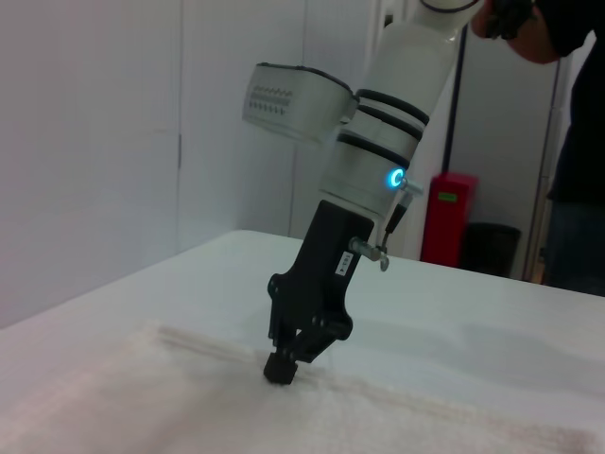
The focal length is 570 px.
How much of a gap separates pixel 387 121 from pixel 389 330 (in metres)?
0.255

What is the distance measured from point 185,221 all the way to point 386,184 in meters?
0.426

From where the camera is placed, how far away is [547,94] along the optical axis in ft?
9.842

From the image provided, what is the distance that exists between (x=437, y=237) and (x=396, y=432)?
107.87 inches

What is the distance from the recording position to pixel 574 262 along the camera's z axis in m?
1.133

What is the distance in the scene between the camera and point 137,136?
651 mm

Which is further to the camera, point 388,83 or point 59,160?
point 59,160

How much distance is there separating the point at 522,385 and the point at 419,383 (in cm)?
9.0

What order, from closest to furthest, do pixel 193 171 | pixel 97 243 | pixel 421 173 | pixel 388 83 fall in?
1. pixel 388 83
2. pixel 97 243
3. pixel 193 171
4. pixel 421 173

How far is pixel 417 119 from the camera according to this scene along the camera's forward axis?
1.351ft

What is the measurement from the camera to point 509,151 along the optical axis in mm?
3128

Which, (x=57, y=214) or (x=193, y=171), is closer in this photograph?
(x=57, y=214)

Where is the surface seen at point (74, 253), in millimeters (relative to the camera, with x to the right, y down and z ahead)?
(-226, 25, 591)

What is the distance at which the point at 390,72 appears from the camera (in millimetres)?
411

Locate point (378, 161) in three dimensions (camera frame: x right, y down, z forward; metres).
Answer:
(0.058, -0.048, 0.405)

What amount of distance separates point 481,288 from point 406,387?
30.9 centimetres

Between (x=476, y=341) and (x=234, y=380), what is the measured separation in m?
0.255

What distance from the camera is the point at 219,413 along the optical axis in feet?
1.355

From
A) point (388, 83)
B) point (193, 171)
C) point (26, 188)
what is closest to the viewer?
point (388, 83)

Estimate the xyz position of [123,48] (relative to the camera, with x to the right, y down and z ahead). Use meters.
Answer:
(-0.179, -0.187, 0.602)

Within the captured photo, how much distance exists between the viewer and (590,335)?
24.09 inches

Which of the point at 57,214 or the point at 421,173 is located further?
the point at 421,173

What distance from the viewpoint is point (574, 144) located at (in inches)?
44.34
